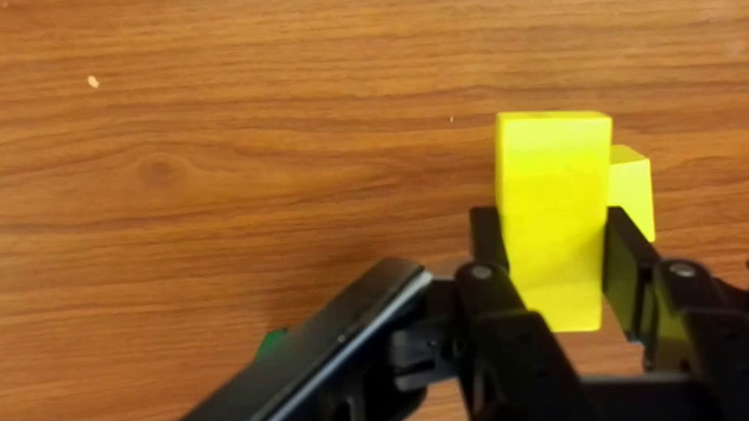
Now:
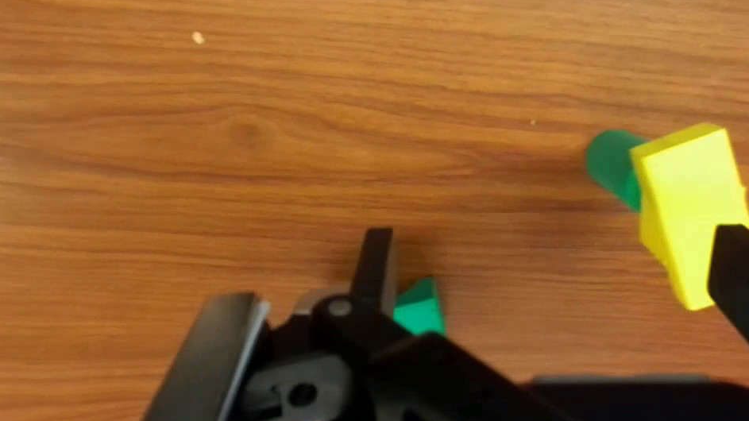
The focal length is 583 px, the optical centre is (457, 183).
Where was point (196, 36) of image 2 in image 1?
[91, 80]
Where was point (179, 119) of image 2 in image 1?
[88, 167]
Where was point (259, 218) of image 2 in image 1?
[186, 257]
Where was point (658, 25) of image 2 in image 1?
[566, 0]
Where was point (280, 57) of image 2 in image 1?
[180, 89]
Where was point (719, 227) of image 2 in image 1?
moved
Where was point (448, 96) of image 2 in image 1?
[359, 104]
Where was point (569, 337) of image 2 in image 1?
hidden
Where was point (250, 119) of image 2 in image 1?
[160, 157]
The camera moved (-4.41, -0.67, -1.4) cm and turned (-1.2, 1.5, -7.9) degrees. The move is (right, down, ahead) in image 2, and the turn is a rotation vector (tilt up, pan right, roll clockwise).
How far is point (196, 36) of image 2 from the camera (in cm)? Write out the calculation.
In image 1: (91, 80)
Lens distortion: small
Corrected for the turn = (91, 80) rotated by (1.2, -1.5, 7.9) degrees = (87, 14)
Disparity in x = 87 - 196 = -109 px
Pixels from centre = 87 - 457 = -370 px
Depth = (focal length × move right - pixels from centre × move ahead) / disparity = (583 × (-4.41) - (-370) × (-1.4)) / (-109) = (-2571.03 - 518) / (-109) = -3089.03 / (-109) = 28.3 cm
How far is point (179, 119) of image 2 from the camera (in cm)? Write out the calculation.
In image 1: (88, 167)
Lens distortion: small
Corrected for the turn = (88, 167) rotated by (1.2, -1.5, 7.9) degrees = (72, 102)
Disparity in x = 72 - 179 = -107 px
Pixels from centre = 72 - 457 = -385 px
Depth = (focal length × move right - pixels from centre × move ahead) / disparity = (583 × (-4.41) - (-385) × (-1.4)) / (-107) = (-2571.03 - 539) / (-107) = -3110.03 / (-107) = 29.1 cm
